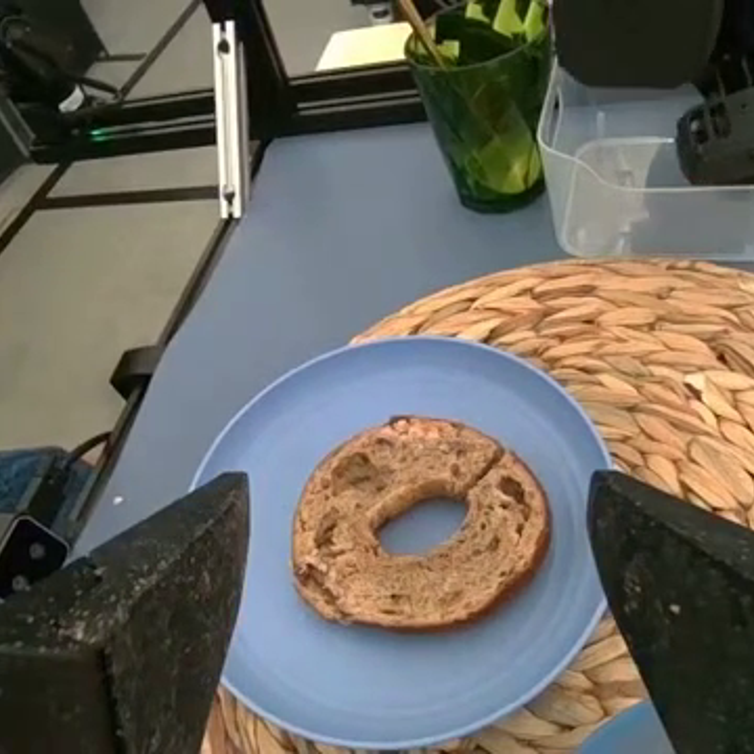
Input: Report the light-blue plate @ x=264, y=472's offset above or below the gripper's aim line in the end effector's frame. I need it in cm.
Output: down: 10.7 cm
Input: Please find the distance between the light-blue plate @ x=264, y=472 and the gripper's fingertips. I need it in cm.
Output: 24.0 cm
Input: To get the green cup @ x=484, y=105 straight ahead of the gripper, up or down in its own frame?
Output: up
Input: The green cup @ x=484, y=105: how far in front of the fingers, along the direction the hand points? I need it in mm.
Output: 341 mm
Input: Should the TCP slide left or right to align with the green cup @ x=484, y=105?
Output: right
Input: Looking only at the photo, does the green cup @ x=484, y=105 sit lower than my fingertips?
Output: no
